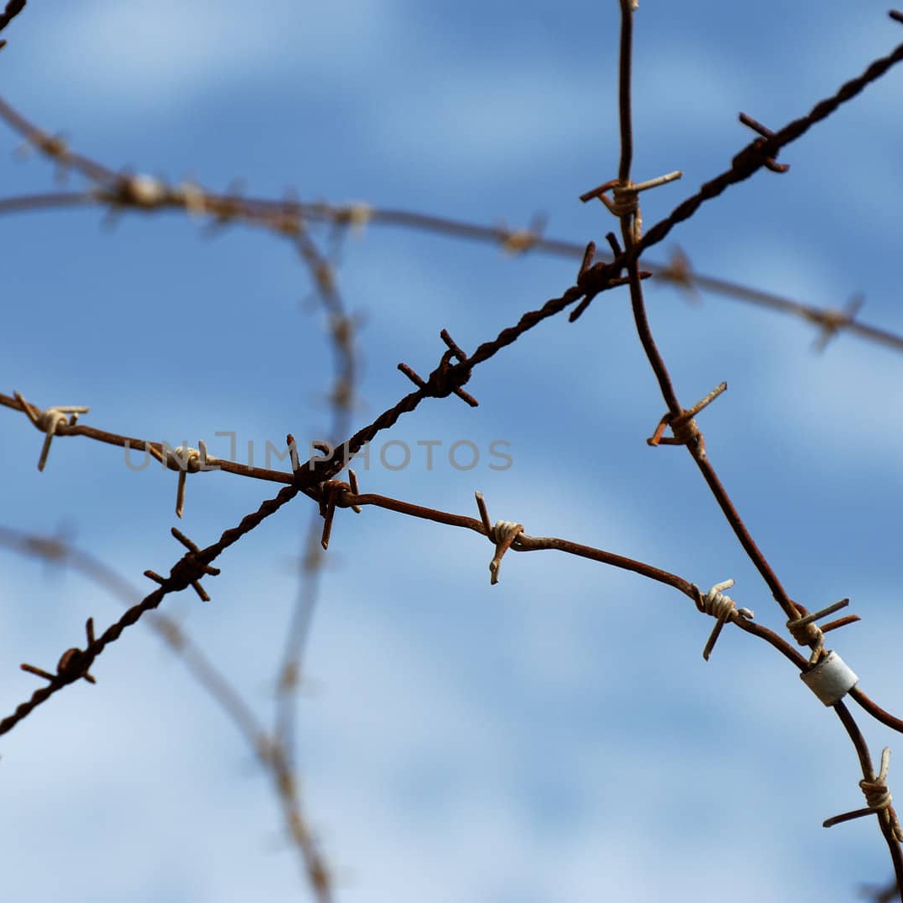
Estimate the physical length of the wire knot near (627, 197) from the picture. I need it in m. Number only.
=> 0.055
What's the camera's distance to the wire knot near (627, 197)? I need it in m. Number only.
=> 0.979
